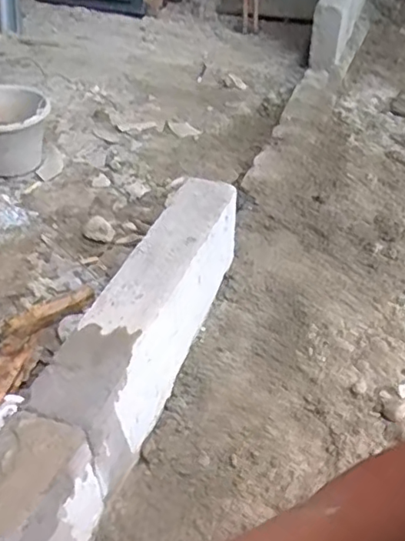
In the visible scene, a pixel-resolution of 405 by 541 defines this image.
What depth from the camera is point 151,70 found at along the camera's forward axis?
222.4 centimetres

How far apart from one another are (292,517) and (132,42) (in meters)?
2.328

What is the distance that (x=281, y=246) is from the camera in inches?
53.34

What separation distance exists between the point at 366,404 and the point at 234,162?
83.7 cm

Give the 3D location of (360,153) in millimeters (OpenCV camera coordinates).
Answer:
(472, -346, 1739)

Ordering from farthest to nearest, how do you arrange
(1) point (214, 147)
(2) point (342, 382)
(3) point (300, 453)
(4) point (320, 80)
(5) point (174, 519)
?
(4) point (320, 80) → (1) point (214, 147) → (2) point (342, 382) → (3) point (300, 453) → (5) point (174, 519)

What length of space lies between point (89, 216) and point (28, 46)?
1170 millimetres

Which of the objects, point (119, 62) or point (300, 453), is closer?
point (300, 453)

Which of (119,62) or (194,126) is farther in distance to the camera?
(119,62)

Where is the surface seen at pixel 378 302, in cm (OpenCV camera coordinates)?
(38.0, 6.8, 122.3)

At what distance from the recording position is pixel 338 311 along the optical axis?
119.6cm

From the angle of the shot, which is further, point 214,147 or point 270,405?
point 214,147

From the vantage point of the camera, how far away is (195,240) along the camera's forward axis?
3.209 ft

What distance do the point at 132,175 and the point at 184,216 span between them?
1.925 ft

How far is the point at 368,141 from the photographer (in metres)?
1.823

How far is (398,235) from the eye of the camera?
1.422 meters

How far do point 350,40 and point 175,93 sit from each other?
834mm

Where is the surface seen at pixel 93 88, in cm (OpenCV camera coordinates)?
(-36.2, -59.9, 200.1)

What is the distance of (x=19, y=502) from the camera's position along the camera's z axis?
60.0 centimetres

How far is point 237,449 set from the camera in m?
0.921

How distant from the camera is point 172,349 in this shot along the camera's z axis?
96.4 cm

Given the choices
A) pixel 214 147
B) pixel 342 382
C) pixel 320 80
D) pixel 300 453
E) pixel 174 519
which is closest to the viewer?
pixel 174 519

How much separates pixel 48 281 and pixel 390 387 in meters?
0.727
